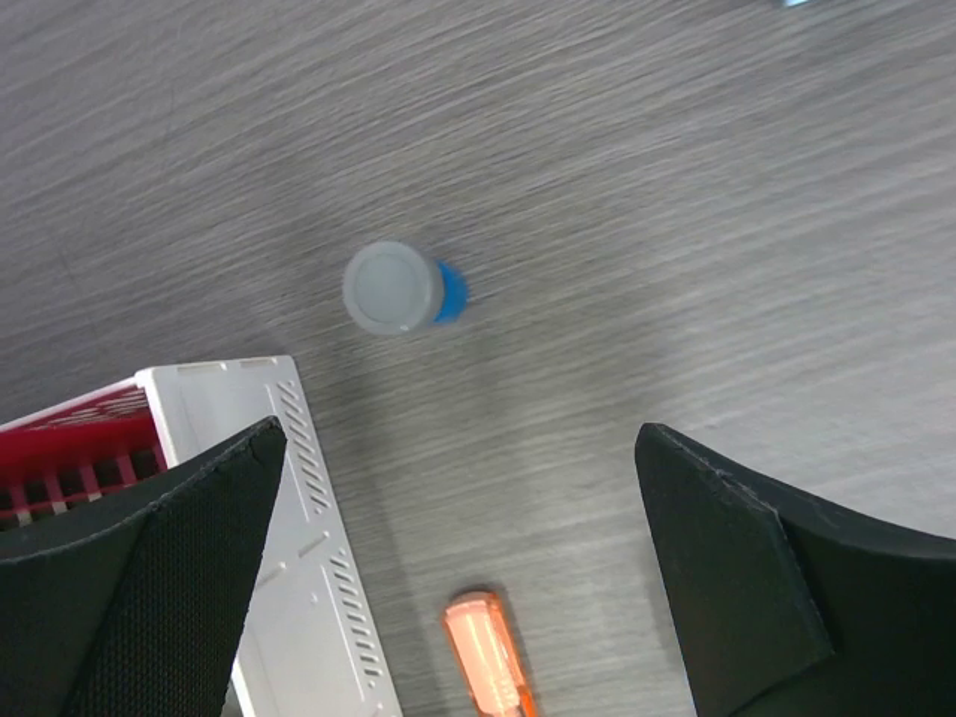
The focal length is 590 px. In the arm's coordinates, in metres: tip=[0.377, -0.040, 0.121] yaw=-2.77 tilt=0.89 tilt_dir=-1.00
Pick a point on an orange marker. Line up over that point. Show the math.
Orange marker: at (483, 643)
Where the gripper would land: (526, 401)
Offset right in the image ≈ -0.017 m
Offset up in the image ≈ -0.102 m
Image right, in the arm's axes = (cos(yaw), sin(yaw)) = (cos(-2.77), sin(-2.77)) = (-0.932, -0.363)
Image up, in the arm's axes = (-sin(yaw), cos(yaw)) = (0.363, -0.932)
Move = offset right * image right + offset up * image up = -0.017 * (-0.932, -0.363) + (-0.102) * (0.363, -0.932) = (-0.021, 0.101) m
New position = tip + move = (0.377, -0.040) + (-0.021, 0.101) = (0.356, 0.061) m
Length of the move = sqrt((-0.021)^2 + 0.101^2) = 0.103 m
Lined up before the move (within 0.02 m)? 0.103 >= 0.02, so no
